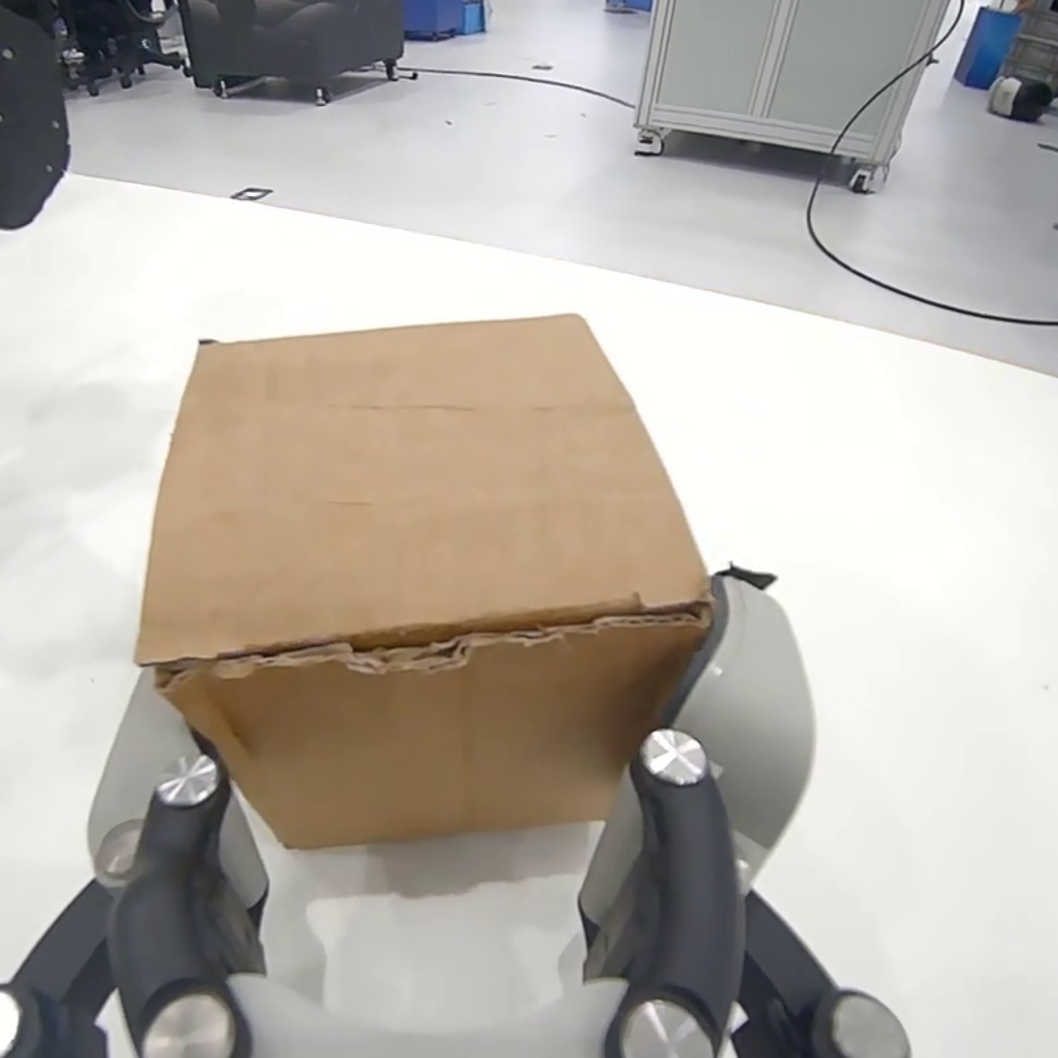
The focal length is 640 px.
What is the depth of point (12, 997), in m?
0.07
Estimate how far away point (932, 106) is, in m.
3.10
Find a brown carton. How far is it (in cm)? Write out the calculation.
Position in the image: (426, 605)
Edge pixels: (143, 606), (700, 558)
Size in pixels = √((700 − 143)² + (606 − 558)²) = 559 px
True size ≈ 8.0 cm
Distance from the camera = focal length × true size / size in pixels = 640 × 8.0 / 559 = 9.2 cm
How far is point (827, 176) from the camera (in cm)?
229.6
